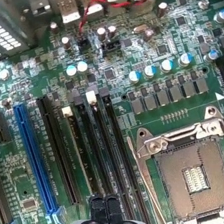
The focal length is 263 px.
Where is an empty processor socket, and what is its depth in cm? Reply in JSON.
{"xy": [198, 174], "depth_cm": 20.6}
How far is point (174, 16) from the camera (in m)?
0.21
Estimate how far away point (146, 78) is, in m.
0.21
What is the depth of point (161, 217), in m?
0.21
